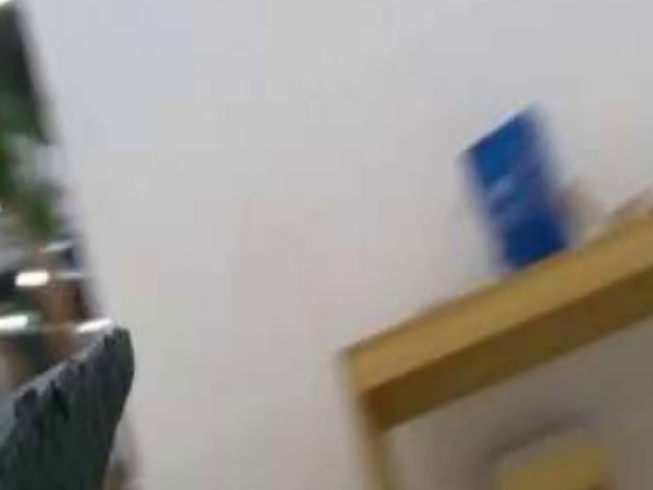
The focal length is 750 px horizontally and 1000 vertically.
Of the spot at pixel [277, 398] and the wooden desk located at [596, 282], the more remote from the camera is the spot at pixel [277, 398].
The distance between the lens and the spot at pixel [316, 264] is 2.5 metres.
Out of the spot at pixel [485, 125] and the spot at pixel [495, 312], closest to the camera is the spot at pixel [495, 312].
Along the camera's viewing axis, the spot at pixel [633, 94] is 2.4 metres out.
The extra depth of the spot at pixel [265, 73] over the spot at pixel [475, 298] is 0.6 metres.
